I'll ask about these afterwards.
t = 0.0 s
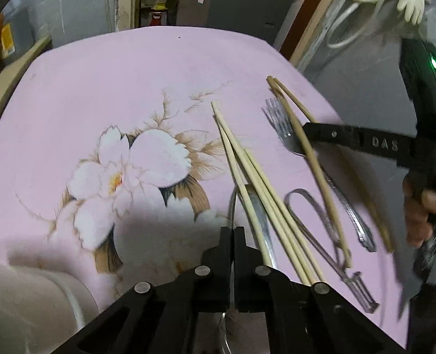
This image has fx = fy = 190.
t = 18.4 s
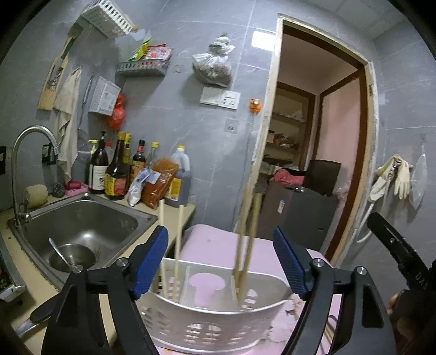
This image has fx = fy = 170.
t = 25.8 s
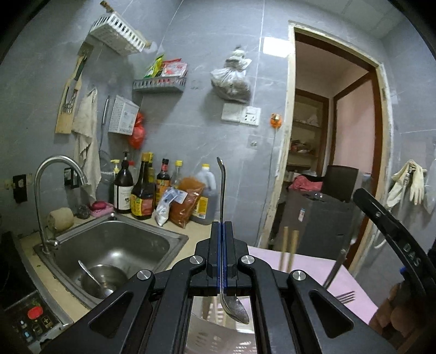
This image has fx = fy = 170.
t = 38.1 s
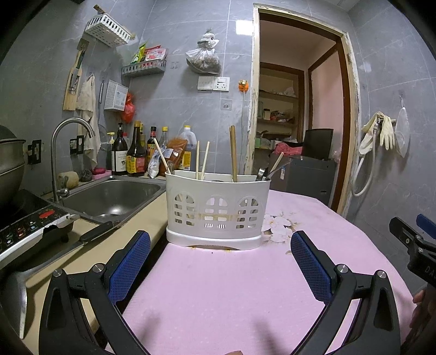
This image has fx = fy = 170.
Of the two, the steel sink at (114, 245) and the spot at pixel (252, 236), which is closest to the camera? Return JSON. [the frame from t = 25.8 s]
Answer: {"answer": "steel sink at (114, 245)"}
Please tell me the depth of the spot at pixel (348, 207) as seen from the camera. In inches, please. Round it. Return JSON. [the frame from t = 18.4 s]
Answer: {"answer_in": 33}
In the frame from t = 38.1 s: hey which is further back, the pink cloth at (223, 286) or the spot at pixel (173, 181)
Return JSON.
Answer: {"answer": "spot at pixel (173, 181)"}
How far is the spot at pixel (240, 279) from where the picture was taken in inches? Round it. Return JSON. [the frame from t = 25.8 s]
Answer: {"answer_in": 3}
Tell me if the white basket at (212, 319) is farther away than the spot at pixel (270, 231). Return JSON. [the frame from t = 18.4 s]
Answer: {"answer": false}
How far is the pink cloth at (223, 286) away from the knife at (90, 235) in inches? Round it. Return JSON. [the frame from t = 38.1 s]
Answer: {"answer_in": 9}
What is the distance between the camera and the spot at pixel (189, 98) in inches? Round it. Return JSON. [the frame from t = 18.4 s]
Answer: {"answer_in": 27}
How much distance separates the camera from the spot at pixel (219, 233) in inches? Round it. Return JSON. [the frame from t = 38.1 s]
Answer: {"answer_in": 11}
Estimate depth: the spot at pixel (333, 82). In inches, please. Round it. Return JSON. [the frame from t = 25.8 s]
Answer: {"answer_in": 58}
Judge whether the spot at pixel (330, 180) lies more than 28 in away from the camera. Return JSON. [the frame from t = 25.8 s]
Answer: {"answer": true}
